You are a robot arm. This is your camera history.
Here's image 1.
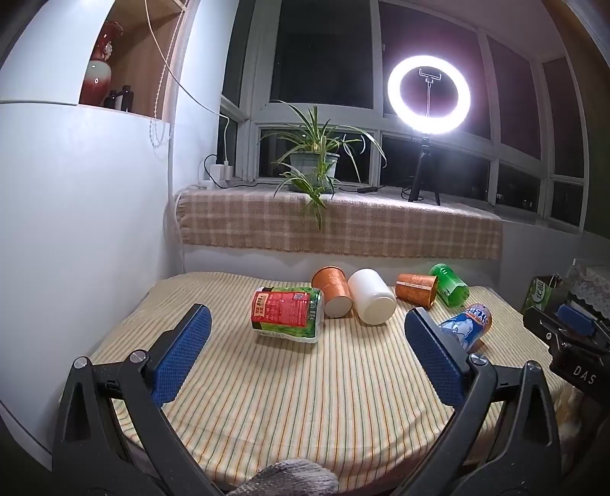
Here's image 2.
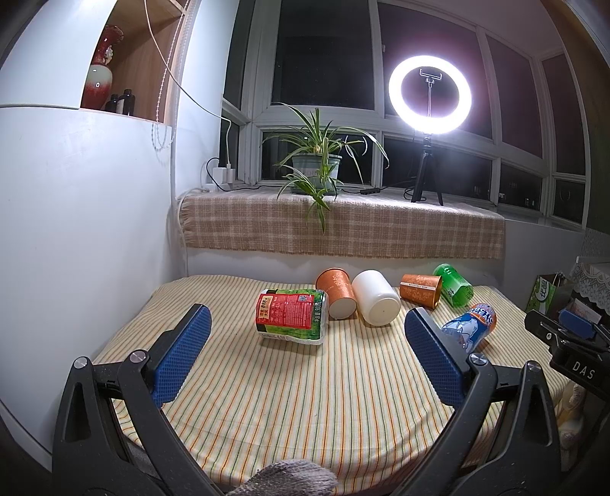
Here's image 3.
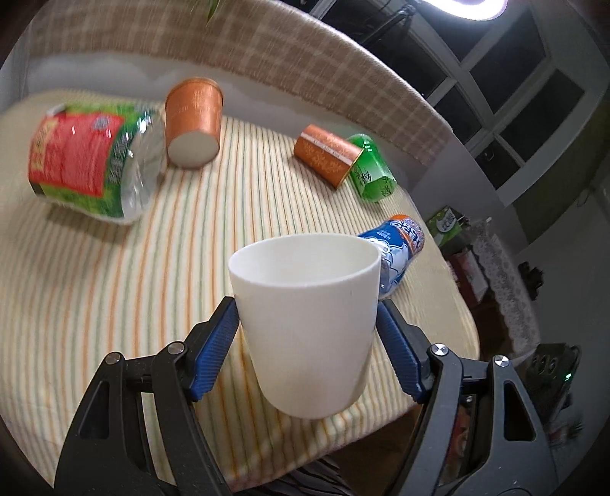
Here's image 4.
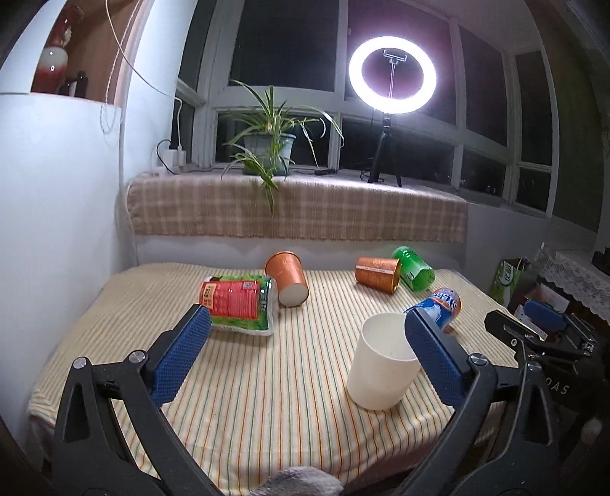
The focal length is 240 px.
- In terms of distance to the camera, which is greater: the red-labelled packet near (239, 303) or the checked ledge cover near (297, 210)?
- Looks like the checked ledge cover.
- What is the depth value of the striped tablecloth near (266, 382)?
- Looks like 238mm.
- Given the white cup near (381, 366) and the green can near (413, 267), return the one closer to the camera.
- That's the white cup.
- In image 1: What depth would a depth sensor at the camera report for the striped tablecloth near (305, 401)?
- Close to 233mm.
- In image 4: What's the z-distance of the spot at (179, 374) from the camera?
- About 68mm.
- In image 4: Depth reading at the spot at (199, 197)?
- The depth is 487mm.
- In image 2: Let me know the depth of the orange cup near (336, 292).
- The camera is 401mm from the orange cup near (336, 292).
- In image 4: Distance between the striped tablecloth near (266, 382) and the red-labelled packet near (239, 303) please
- approx 103mm
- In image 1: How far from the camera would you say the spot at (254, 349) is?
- Looks like 319mm.
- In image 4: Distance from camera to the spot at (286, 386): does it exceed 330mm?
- Nope.
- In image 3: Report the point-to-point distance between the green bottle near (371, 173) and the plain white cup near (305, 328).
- Around 313mm, point to point.
